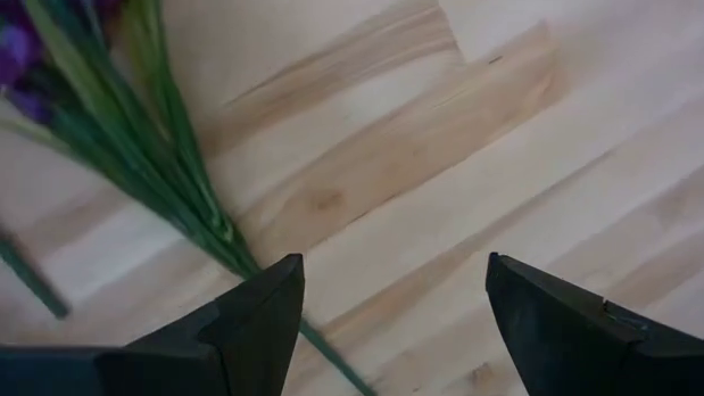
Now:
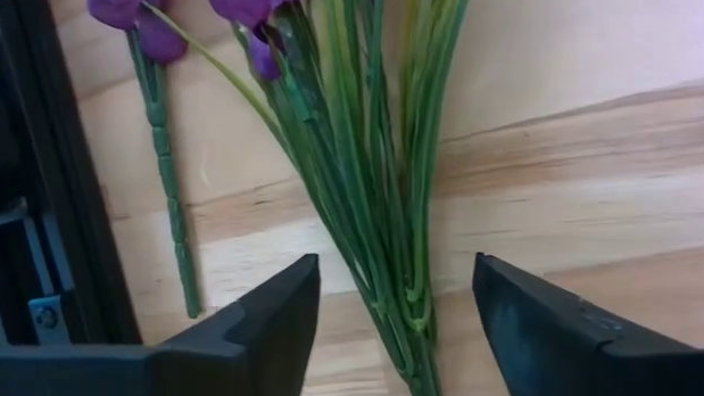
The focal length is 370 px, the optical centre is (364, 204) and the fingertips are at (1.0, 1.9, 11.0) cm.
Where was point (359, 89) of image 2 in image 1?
[121, 109]
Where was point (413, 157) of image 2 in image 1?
[179, 140]
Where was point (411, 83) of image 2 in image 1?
[158, 95]
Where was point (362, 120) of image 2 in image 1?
[132, 127]
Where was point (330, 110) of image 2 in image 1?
[105, 128]
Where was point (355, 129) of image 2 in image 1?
[130, 135]
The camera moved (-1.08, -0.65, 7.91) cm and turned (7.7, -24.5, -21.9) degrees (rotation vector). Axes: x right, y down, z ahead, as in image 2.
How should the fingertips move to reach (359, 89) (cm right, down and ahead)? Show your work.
Same point in image 1: (121, 109)
Lens distortion: small
Corrected for the turn = (121, 109) rotated by (-7.7, 24.5, 21.9) degrees = (341, 127)
Disparity in y = 127 − 89 = 38 px
Pixels from centre = 127 − 204 = -77 px
Depth = (focal length × move down − pixels from centre × move ahead) ÷ disparity = (370 × (-0.65) − (-77) × 7.91) ÷ 38 = (-240.5 − (-609.07)) ÷ 38 = 368.57 ÷ 38 = 9.7 cm
Right of the camera = (x − centre x) × depth ÷ focal length = (359 − 364) × 9.7 ÷ 370 = -0.1 cm
Down from the camera = (y − centre y) × depth ÷ focal length = (89 − 204) × 9.7 ÷ 370 = -3.0 cm
From the fingertips = (right, down, depth) − fingertips = (-0.1, -3.0, 9.7) − (1.0, 1.9, 11.0) = (-1.1, -4.9, -1.3) cm
Between the fingers? no
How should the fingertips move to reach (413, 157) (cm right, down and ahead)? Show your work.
Same point in image 1: (179, 140)
Lens distortion: small
Corrected for the turn = (179, 140) rotated by (-7.7, 24.5, 21.9) degrees = (372, 165)
Disparity in x = 372 − 413 = -41 px
Pixels from centre = 372 − 364 = 8 px
Depth = (focal length × move right − pixels from centre × move ahead) ÷ disparity = (370 × (-1.08) − 8 × 7.91) ÷ (-41) = (-399.6 − 63.28) ÷ (-41) = -462.88 ÷ (-41) = 11.3 cm
Right of the camera = (x − centre x) × depth ÷ focal length = (413 − 364) × 11.3 ÷ 370 = 1.5 cm
Down from the camera = (y − centre y) × depth ÷ focal length = (157 − 204) × 11.3 ÷ 370 = -1.4 cm
From the fingertips = (right, down, depth) − fingertips = (1.5, -1.4, 11.3) − (1.0, 1.9, 11.0) = (0.5, -3.3, 0.3) cm
Between the fingers? no
